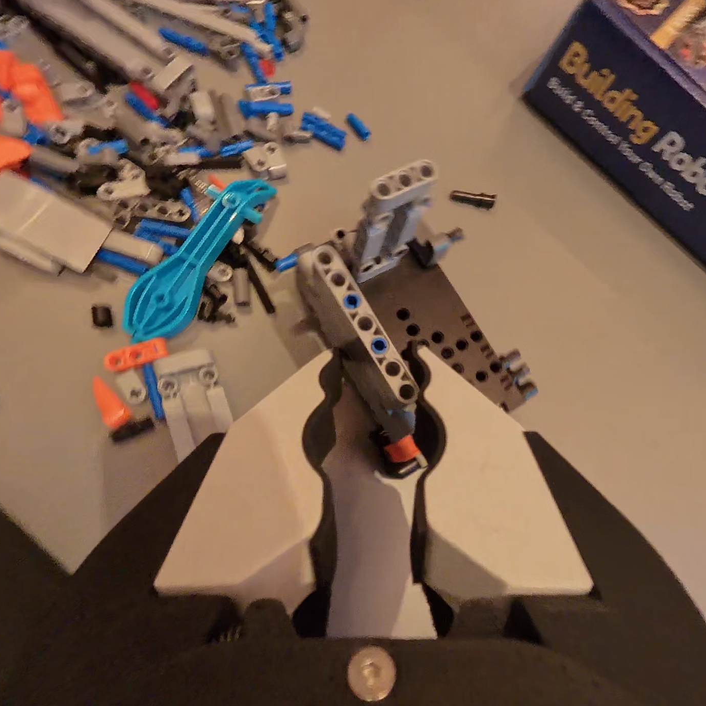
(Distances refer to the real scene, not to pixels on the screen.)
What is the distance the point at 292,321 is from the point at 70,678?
0.158m

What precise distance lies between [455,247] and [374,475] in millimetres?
128

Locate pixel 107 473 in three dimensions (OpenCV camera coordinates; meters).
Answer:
(-0.097, 0.050, 0.167)

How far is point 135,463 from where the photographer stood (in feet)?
0.555

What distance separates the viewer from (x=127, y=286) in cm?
19.2

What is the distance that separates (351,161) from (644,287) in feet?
0.598

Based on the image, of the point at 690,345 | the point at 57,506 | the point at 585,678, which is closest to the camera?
the point at 585,678

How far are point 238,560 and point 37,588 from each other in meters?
0.129

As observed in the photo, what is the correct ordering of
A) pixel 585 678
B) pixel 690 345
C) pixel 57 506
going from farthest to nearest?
pixel 690 345
pixel 57 506
pixel 585 678

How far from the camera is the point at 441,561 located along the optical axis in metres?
0.067

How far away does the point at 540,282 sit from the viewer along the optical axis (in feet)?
0.739

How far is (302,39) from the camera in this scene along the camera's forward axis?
0.246m

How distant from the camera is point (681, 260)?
0.245 metres

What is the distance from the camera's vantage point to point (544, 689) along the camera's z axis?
0.142 ft

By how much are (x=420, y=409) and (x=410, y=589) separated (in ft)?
0.360

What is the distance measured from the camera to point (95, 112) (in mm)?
214

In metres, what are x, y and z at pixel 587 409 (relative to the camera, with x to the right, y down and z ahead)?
(0.124, 0.031, 0.206)

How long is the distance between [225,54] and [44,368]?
6.97 inches

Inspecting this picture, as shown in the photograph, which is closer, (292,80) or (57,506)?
(57,506)

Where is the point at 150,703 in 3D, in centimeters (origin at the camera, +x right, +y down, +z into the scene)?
(-2.3, 4.0, 4.4)

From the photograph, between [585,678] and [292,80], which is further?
[292,80]

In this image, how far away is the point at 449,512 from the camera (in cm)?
7.1
